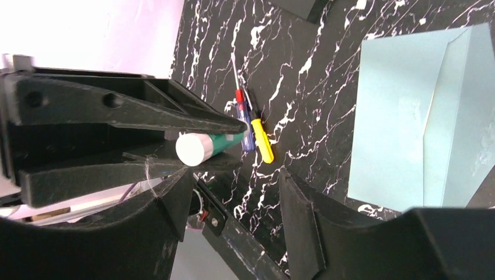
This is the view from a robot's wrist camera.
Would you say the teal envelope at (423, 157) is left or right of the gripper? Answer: right
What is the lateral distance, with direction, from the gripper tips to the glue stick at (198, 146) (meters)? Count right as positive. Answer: -0.021
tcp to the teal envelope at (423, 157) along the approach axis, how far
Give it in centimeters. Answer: 9.4
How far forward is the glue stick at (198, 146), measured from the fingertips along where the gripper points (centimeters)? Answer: 1.3
